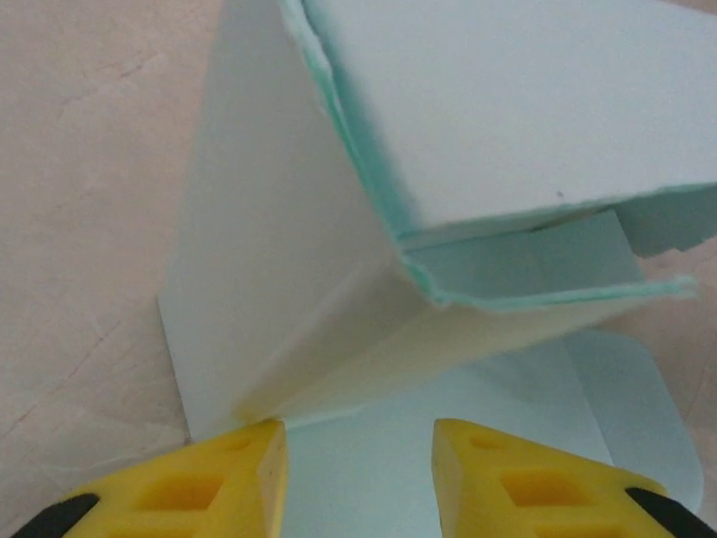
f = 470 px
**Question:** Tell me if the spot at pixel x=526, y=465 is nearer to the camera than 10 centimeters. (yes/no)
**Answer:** Yes.

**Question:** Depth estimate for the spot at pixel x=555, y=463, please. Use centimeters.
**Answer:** About 7.0 centimeters.

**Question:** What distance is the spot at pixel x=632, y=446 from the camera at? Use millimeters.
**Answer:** I'd estimate 184 millimeters.

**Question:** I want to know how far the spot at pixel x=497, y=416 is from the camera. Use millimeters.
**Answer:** Approximately 162 millimeters.

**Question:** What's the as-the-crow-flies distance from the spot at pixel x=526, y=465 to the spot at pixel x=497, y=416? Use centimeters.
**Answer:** Somewhere around 9.6 centimeters.

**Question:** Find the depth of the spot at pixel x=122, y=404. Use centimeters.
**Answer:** That's 11.1 centimeters.

